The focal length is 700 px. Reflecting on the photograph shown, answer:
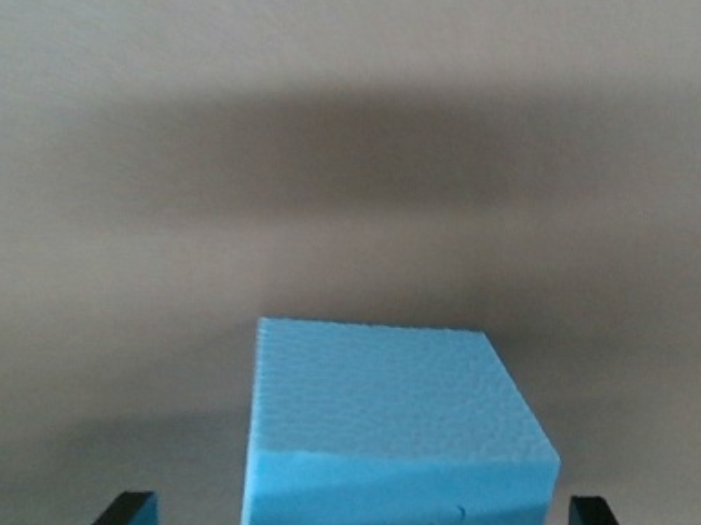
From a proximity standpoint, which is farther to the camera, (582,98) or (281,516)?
(582,98)

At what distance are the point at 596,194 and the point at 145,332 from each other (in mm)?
119

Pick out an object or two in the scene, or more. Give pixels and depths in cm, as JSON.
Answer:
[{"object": "blue block", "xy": [393, 500], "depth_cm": 12.9}]

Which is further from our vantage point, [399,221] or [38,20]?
[399,221]

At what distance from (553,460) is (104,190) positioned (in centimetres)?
11.4

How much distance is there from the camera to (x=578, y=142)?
0.566ft

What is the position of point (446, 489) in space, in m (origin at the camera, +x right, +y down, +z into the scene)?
(0.018, 0.042, 0.130)

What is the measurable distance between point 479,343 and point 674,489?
9.1 centimetres

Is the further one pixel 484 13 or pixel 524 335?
pixel 524 335

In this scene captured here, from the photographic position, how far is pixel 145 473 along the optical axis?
189 millimetres

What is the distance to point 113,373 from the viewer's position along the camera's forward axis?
179 millimetres

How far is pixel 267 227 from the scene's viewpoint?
171 mm

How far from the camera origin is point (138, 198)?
0.17 m

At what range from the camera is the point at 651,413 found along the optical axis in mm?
204

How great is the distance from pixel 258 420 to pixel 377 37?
0.09 meters

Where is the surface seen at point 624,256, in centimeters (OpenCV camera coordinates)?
(7.4, -0.2, 18.5)

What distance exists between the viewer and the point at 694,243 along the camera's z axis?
18.5cm

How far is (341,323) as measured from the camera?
0.595 feet
